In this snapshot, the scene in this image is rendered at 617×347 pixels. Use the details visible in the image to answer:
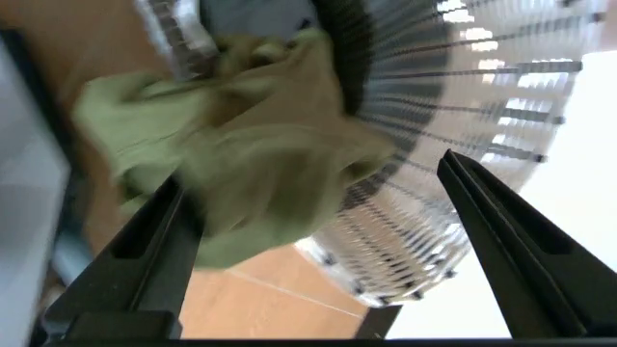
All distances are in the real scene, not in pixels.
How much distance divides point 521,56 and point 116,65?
1.815 feet

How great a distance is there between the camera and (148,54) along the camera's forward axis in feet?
1.655

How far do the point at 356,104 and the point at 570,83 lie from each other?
0.968ft

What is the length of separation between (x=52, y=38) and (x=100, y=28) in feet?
0.216

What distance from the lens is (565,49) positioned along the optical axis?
0.280 meters

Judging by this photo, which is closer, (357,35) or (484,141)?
(484,141)

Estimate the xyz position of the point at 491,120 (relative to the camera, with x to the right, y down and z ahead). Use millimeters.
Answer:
(196, -59, 333)

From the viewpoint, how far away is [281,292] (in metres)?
0.716

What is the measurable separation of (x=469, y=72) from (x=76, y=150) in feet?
1.770

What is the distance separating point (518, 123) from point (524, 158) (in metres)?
0.039

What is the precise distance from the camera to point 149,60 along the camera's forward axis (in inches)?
19.92

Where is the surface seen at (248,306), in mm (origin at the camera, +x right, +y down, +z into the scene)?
(-132, 291, 690)

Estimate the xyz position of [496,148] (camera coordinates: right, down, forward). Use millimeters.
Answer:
(194, -27, 319)

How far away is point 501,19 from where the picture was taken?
1.069ft

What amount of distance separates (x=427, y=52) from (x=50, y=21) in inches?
21.22

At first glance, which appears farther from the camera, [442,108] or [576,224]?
[576,224]

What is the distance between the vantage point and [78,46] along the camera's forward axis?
467 mm

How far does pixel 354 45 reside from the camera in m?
0.502

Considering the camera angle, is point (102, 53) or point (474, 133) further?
point (102, 53)

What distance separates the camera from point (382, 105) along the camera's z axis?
1.556 feet

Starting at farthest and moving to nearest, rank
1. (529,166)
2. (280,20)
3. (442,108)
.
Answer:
(280,20)
(442,108)
(529,166)

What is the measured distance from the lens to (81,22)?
1.516ft

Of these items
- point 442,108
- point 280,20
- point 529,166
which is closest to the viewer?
point 529,166
